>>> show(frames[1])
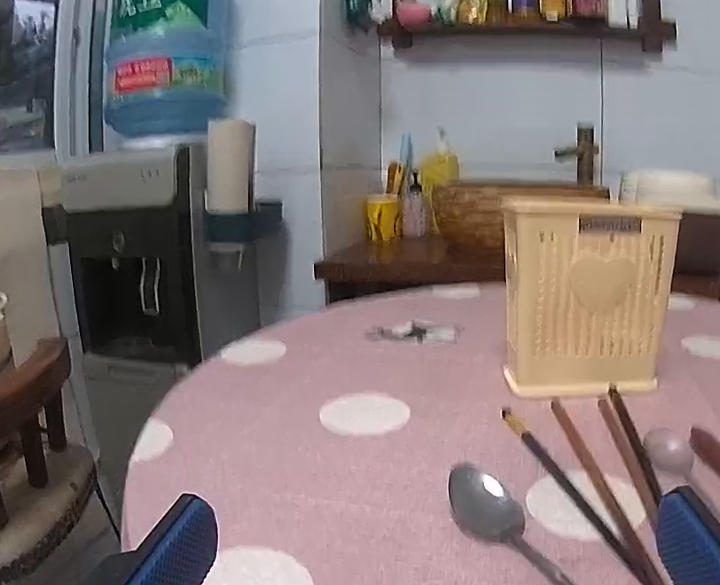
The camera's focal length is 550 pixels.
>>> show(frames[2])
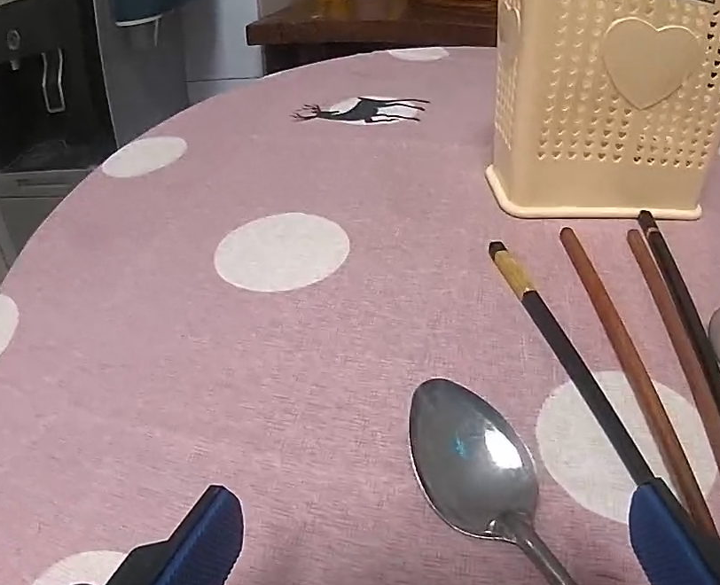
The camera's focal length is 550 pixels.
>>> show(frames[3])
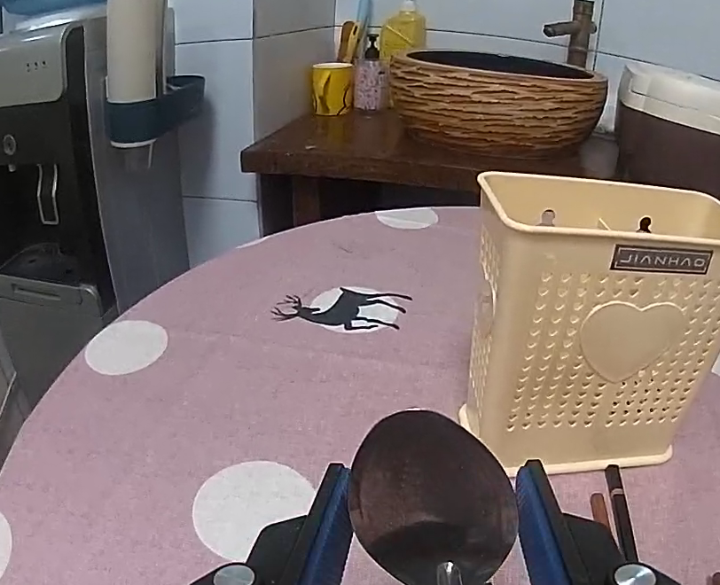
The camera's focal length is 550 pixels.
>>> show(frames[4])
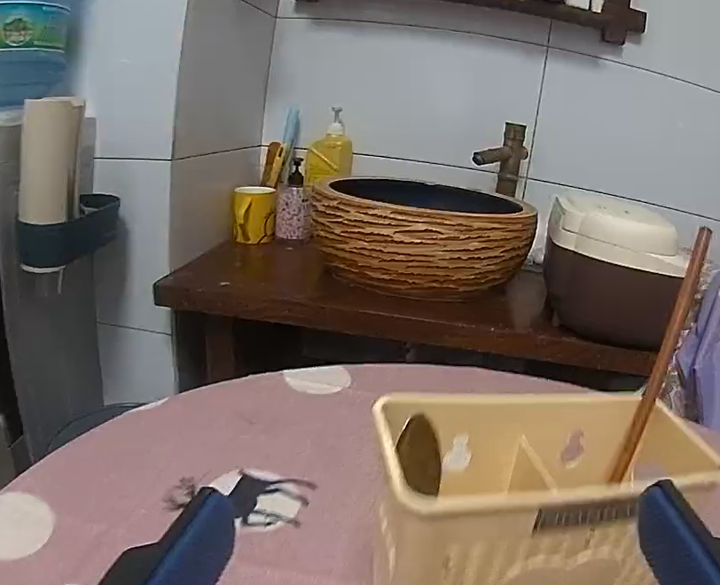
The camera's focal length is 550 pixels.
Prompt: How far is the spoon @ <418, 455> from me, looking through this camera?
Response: approx. 21.3 cm

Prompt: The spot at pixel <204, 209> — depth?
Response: approx. 97.7 cm

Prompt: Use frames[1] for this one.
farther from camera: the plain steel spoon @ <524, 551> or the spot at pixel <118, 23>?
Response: the spot at pixel <118, 23>

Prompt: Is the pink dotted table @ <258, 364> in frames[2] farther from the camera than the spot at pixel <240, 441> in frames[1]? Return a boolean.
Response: false

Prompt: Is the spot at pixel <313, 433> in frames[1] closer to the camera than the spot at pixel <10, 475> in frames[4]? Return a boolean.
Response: true

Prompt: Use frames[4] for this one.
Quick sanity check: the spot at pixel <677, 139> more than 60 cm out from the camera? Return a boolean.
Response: true

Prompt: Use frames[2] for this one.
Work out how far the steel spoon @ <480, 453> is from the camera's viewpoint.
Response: approx. 15.8 cm

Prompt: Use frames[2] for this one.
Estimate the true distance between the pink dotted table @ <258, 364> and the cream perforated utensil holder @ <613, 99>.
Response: approx. 21.8 cm

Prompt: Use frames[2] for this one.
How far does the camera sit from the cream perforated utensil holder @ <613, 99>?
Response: approx. 24.9 cm

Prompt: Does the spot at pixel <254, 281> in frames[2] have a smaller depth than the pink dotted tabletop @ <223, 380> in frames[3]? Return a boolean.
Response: true

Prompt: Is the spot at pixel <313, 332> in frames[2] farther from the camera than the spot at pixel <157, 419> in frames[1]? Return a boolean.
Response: false

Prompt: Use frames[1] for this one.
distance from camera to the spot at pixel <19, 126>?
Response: approx. 99.0 cm

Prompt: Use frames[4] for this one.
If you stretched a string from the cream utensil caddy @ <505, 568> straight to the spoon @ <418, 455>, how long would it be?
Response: approx. 5.8 cm

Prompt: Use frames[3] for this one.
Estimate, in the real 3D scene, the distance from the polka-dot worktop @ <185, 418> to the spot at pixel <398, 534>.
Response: approx. 26.2 cm

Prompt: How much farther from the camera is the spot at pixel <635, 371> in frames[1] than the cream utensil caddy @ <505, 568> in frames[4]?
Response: 24.0 cm

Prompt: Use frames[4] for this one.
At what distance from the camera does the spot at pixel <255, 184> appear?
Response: approx. 120.5 cm

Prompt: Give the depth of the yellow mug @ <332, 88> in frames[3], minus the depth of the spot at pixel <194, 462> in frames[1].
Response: 71.8 cm

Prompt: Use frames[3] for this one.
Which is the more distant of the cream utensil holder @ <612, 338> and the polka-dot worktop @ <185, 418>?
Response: the polka-dot worktop

